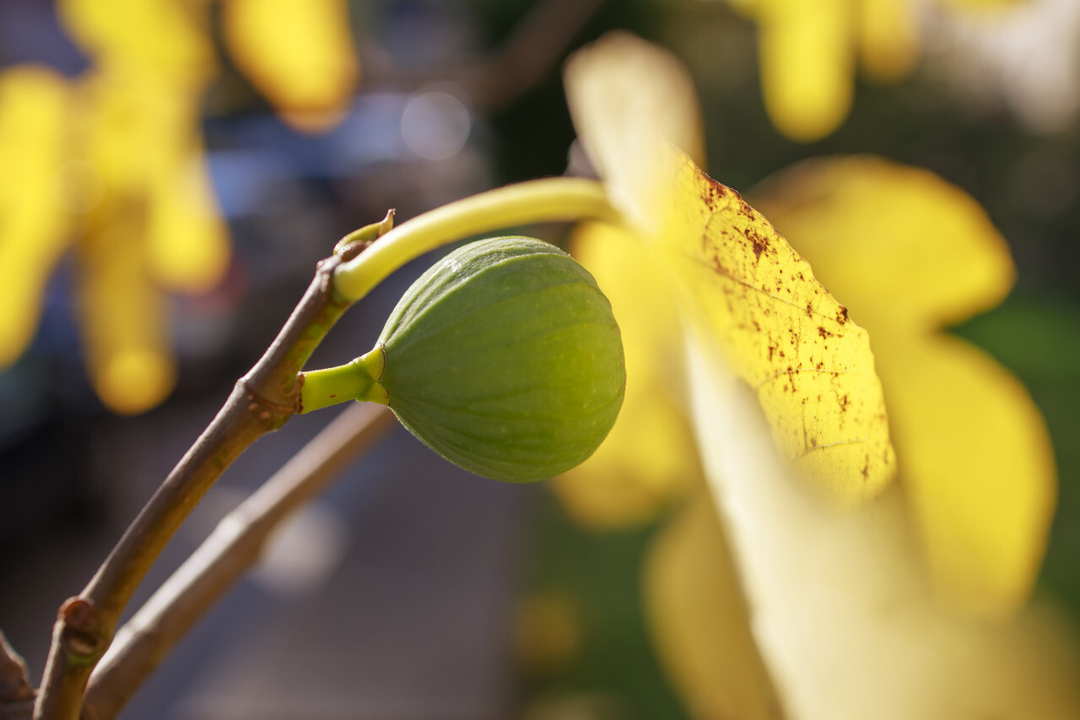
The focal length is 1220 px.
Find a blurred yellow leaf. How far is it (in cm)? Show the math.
Location: (737, 278)
Edges: (579, 51), (880, 489)
Size in the image = √((880 - 579)² + (489 - 51)²) = 531 px
True size ≈ 7.5 cm
Depth = focal length · true size / size in the image = 1220 · 7.5 / 531 = 17.2 cm
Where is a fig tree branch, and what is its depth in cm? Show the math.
Location: (182, 496)
Edges: (34, 713), (358, 246)
Size in the image = √((358 - 34)² + (713 - 246)²) = 568 px
True size ≈ 7.9 cm
Depth = focal length · true size / size in the image = 1220 · 7.9 / 568 = 17.0 cm
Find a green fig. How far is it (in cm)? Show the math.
Location: (501, 360)
Edges: (317, 370), (624, 370)
Size in the image = 624 - 317 = 307 px
True size ≈ 4.6 cm
Depth = focal length · true size / size in the image = 1220 · 4.6 / 307 = 18.3 cm
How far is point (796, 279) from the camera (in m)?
0.16
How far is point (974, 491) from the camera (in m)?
0.26
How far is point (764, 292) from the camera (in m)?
0.17
